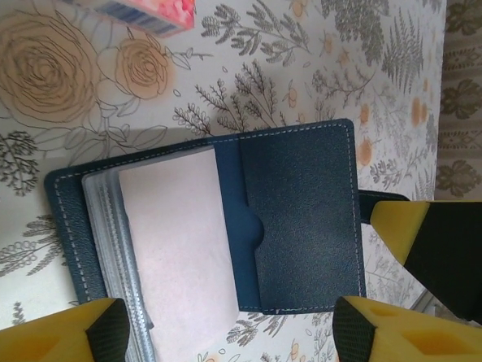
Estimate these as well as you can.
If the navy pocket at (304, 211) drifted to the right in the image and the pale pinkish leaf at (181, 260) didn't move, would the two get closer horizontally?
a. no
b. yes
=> a
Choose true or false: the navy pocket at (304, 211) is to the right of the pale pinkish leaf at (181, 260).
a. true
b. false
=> a
